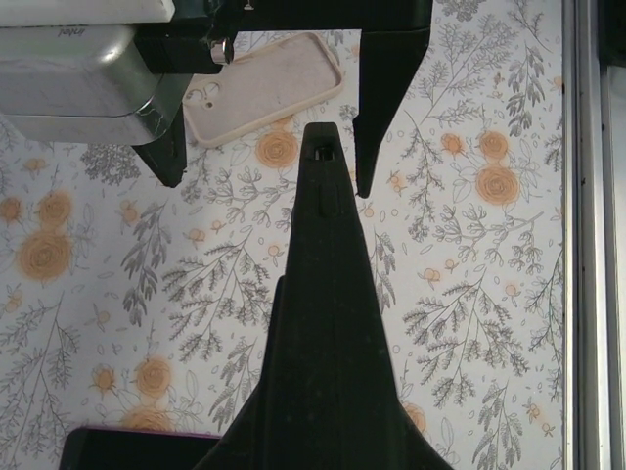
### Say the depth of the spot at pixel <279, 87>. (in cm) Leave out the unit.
40.9

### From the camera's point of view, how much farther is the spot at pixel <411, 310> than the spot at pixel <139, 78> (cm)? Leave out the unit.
26.4

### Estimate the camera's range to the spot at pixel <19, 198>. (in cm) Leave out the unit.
37.3

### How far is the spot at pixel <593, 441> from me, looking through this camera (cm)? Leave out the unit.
32.2

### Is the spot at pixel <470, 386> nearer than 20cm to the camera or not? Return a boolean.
false

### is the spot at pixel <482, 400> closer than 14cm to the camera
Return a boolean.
false

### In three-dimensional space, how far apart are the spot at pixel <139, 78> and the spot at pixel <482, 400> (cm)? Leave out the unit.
33.9

